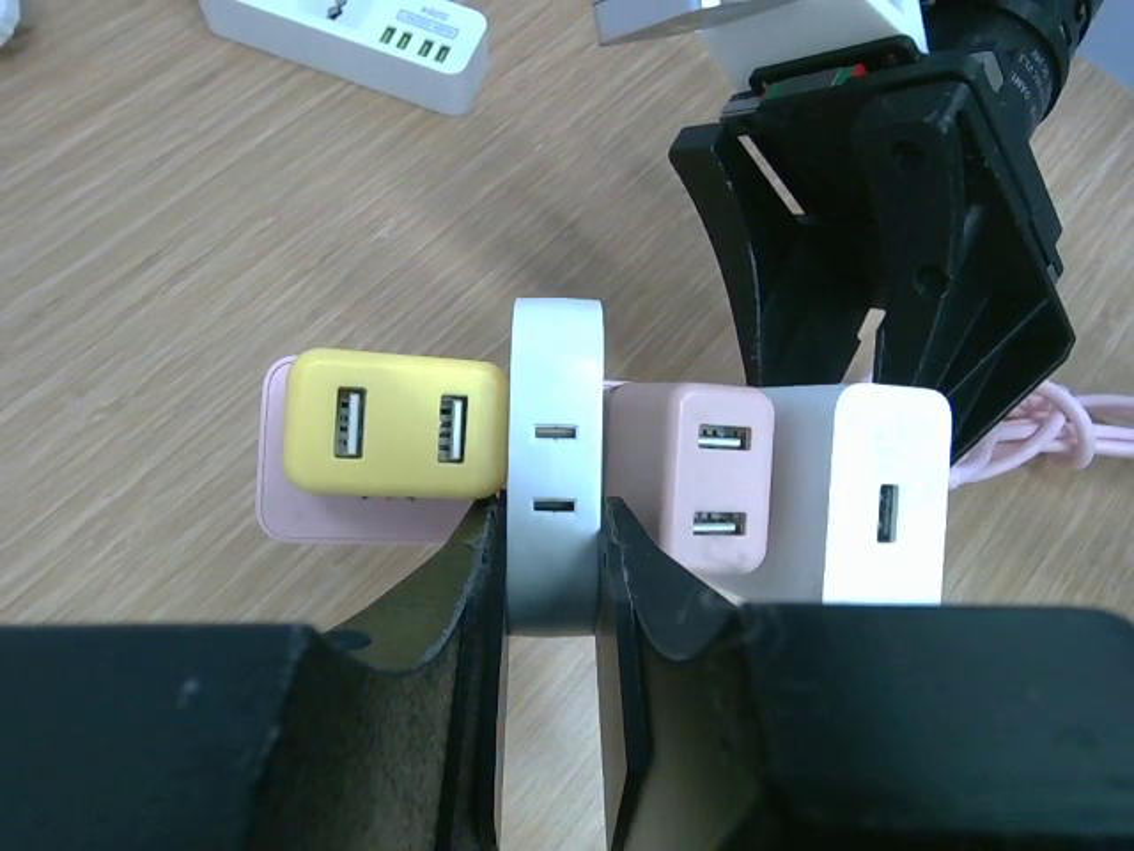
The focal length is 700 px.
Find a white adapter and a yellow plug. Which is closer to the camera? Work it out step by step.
White adapter: at (411, 52), depth ≈ 36.8 cm
Yellow plug: at (380, 424), depth ≈ 13.0 cm
Comparison: 13.0 < 36.8
Closer to the camera: yellow plug
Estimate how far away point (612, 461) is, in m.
0.161
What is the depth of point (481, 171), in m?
0.385
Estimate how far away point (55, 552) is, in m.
0.299
